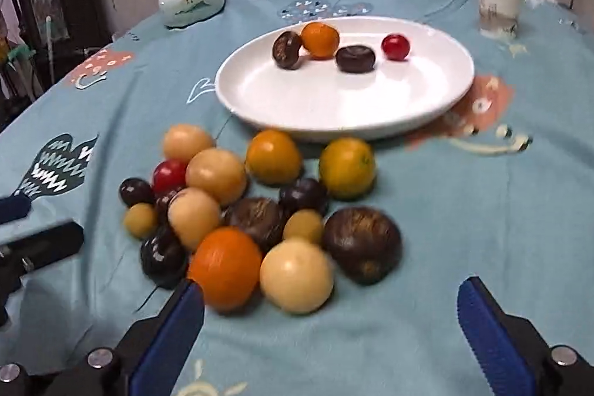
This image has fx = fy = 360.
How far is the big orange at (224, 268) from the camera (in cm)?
18.7
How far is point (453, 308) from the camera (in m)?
0.18
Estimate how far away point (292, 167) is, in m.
0.26
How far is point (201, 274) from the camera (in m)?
0.17
